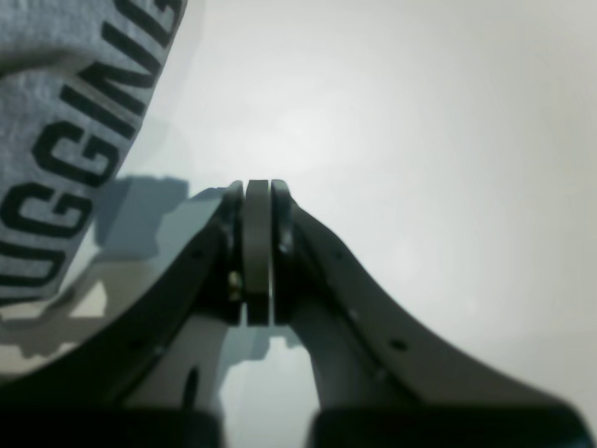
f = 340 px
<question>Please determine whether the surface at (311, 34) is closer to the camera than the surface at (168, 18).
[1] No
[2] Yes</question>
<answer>[1]</answer>
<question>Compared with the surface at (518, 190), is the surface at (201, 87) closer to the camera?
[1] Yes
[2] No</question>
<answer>[1]</answer>
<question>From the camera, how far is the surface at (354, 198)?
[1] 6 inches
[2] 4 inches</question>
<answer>[1]</answer>
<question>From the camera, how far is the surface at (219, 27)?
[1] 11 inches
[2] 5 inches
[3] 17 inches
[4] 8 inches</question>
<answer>[2]</answer>
